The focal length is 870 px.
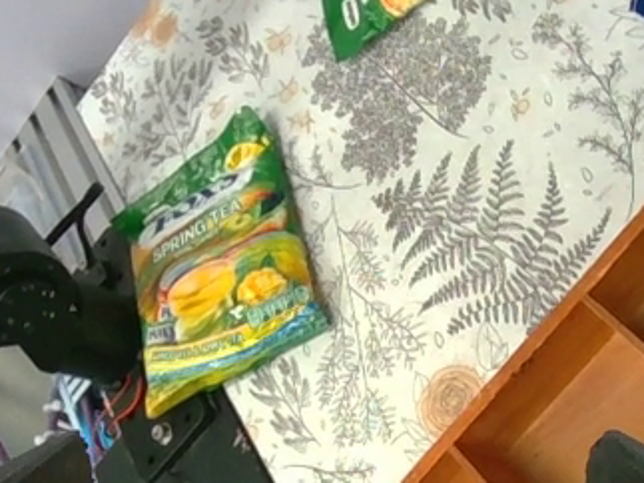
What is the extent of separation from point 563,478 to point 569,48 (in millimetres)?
219

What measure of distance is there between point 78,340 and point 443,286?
0.763 feet

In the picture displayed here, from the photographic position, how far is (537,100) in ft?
1.487

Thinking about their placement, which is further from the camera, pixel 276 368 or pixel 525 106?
pixel 276 368

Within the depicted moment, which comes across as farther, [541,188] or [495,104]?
[495,104]

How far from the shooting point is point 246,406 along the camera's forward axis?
51.5cm

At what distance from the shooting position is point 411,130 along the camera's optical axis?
502 mm

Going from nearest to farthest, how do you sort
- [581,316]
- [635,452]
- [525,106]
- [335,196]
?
[635,452]
[581,316]
[525,106]
[335,196]

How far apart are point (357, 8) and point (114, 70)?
0.271m

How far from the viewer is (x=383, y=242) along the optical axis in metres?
0.488

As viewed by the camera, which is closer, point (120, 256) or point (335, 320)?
point (335, 320)

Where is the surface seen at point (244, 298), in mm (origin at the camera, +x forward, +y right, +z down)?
(507, -45, 34)

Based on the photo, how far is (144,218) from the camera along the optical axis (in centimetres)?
60.6

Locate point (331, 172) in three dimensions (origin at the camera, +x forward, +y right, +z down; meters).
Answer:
(0.533, 0.007, -0.040)

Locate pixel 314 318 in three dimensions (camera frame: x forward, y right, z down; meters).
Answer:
(0.487, -0.004, 0.044)

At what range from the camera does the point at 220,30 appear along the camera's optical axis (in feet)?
2.154

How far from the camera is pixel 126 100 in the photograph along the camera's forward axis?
28.04 inches

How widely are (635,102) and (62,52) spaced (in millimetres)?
542

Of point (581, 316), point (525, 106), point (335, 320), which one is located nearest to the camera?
point (581, 316)

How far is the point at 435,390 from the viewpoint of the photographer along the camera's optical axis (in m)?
0.433

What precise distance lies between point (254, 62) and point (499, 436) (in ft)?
1.124

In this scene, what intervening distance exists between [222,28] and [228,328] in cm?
25.4

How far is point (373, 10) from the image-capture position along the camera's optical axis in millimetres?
532
